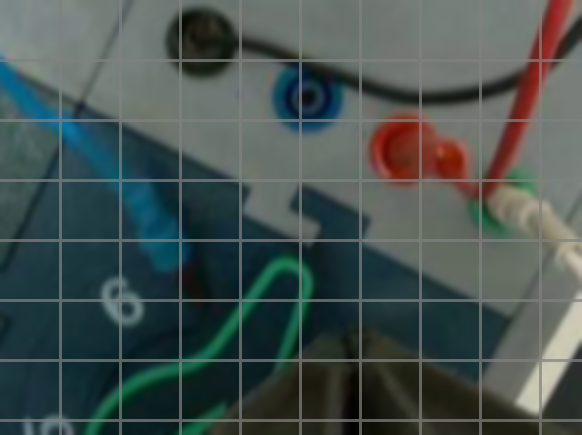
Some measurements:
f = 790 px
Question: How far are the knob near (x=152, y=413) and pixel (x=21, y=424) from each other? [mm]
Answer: 28

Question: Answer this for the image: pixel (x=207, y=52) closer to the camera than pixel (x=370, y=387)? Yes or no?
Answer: no

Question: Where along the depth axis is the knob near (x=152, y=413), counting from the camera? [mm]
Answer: 159

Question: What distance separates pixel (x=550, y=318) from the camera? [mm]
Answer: 166

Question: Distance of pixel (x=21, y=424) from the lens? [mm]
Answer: 161

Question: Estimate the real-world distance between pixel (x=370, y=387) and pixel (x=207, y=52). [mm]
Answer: 74

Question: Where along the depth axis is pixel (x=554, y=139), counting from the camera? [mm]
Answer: 160

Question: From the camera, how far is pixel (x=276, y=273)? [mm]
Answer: 156

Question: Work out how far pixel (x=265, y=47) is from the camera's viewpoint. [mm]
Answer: 151

